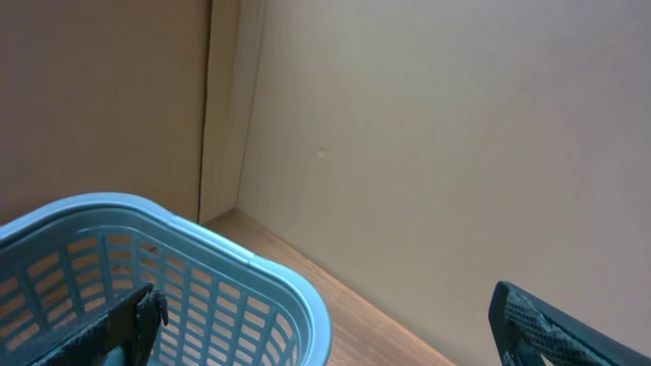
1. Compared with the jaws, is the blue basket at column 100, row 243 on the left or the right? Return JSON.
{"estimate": "left"}
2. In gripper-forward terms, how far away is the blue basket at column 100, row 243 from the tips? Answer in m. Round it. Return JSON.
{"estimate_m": 0.22}
